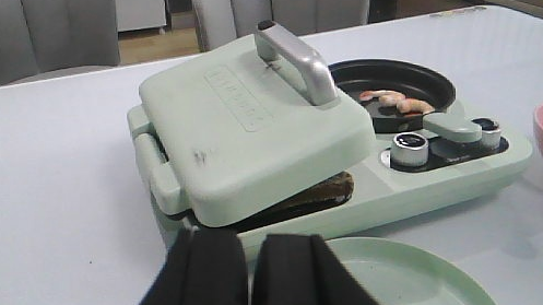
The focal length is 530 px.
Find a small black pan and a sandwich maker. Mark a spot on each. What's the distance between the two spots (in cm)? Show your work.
Small black pan: pixel (355, 77), depth ≈ 67.7 cm
Sandwich maker: pixel (258, 144), depth ≈ 43.6 cm
Offset in the image plane ≈ 15.0 cm
Depth offset = 67.7 − 43.6 = 24.1 cm
Straight-line distance = √(offset in the image plane² + depth offset²) = √(15.0² + 24.1²) = 28.4 cm
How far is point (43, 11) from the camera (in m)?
1.624
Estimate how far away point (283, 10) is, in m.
1.464
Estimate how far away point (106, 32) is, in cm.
166.8
